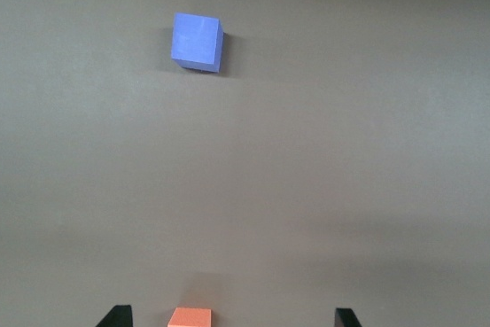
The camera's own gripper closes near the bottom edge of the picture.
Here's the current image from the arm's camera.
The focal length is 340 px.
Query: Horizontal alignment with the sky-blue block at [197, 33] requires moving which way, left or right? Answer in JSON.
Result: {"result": "left"}
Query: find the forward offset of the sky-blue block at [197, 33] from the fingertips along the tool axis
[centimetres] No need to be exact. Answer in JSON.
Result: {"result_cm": 32}
